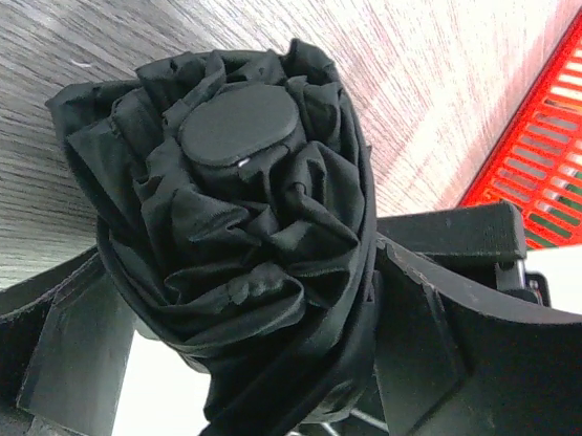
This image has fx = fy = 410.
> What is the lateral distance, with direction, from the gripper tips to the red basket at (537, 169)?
Right by 311 mm.
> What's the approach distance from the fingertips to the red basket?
216 mm.
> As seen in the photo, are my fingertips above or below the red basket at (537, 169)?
Below.
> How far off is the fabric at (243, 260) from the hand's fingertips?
67 mm.
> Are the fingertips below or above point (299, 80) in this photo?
Below.
